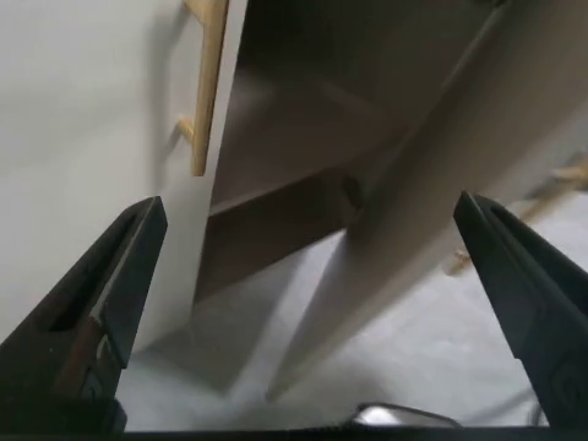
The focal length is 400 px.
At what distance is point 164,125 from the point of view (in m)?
0.29

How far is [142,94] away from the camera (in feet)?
0.84

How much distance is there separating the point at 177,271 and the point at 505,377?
0.82 metres

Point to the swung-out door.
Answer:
(480,184)

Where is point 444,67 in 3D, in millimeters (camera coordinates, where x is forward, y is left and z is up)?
(543, -202, 206)

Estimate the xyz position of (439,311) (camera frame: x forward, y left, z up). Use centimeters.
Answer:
(94.4, -34.1, -21.4)

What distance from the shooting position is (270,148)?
52.3 centimetres

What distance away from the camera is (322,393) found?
2.466 feet

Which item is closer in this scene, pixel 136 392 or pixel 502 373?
pixel 136 392

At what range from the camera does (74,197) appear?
287 mm

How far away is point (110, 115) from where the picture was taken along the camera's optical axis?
0.828ft

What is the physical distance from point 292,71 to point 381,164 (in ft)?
0.69

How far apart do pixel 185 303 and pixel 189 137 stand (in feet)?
1.32

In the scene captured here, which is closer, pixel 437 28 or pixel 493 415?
pixel 437 28

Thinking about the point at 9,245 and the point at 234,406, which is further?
the point at 234,406

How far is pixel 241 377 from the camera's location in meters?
0.72

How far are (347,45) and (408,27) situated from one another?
0.12 metres

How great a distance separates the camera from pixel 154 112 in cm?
27.6
